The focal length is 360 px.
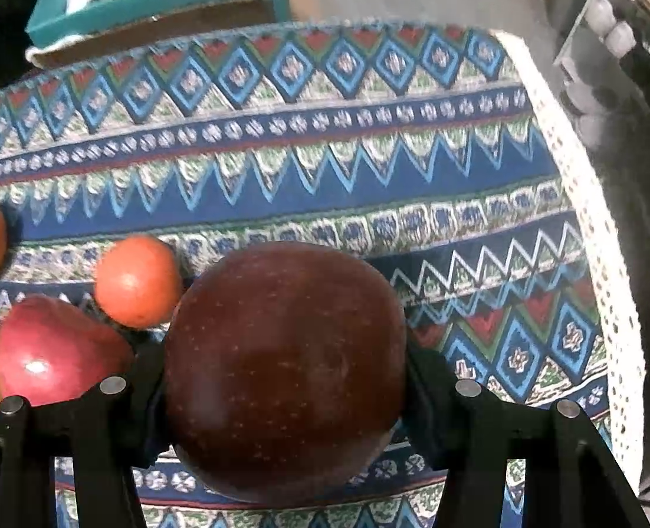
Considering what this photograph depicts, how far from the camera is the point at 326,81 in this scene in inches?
8.53

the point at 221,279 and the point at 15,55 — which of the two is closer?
the point at 221,279

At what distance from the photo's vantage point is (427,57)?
0.717 feet

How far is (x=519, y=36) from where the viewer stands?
0.827m

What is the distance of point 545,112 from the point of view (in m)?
0.204

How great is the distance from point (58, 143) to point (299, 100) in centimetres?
18.0

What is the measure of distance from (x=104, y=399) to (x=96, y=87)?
23.7cm

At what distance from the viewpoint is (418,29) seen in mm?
221

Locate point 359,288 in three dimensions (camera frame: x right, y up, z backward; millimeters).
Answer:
(8, -6, -89)

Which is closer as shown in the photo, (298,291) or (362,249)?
(298,291)

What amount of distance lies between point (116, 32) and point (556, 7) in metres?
1.313

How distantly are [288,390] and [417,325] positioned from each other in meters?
0.124

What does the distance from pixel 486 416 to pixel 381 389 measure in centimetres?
2.6

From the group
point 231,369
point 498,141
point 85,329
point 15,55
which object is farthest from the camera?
point 15,55

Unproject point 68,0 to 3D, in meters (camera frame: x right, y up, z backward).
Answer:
(-0.374, 0.383, -0.328)

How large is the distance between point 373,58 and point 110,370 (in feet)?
0.790

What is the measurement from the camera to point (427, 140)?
214 mm

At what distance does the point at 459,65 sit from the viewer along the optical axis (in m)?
0.214

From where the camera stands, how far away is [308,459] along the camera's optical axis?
74 mm

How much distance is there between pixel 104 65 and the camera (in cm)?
20.4

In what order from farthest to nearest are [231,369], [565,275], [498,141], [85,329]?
[498,141]
[565,275]
[85,329]
[231,369]

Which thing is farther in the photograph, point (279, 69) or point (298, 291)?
point (279, 69)

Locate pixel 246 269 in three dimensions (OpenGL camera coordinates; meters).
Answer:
(-0.019, -0.002, -0.088)
